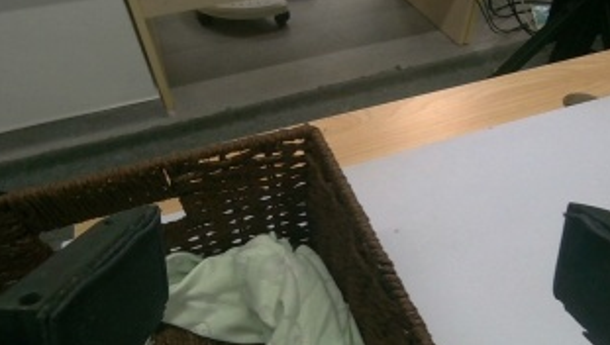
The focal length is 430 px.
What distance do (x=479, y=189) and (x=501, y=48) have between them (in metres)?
1.550

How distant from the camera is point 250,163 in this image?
0.833 feet

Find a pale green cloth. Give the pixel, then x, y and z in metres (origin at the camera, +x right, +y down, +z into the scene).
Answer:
[293,338], at (-0.006, 0.089, 0.224)

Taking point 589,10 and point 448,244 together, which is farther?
point 589,10

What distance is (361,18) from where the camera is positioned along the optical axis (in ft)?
6.230

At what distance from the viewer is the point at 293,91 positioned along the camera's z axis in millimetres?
1538

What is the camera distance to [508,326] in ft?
0.922

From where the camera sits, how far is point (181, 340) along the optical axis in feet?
0.917

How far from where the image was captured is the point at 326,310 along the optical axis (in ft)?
0.782

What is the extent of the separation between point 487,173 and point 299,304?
0.237m

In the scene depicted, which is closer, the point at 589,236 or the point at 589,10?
the point at 589,236

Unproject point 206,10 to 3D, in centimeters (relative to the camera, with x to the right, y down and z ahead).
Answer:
(-39.9, -65.9, 178.5)

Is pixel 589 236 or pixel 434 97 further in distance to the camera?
pixel 434 97

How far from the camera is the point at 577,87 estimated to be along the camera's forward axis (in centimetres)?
50.5

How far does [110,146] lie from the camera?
53.79 inches

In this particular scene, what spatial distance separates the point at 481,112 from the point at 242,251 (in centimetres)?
34.1

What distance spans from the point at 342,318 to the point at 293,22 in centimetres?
180.5

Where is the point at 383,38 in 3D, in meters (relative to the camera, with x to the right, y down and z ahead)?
(0.325, -0.552, 1.778)
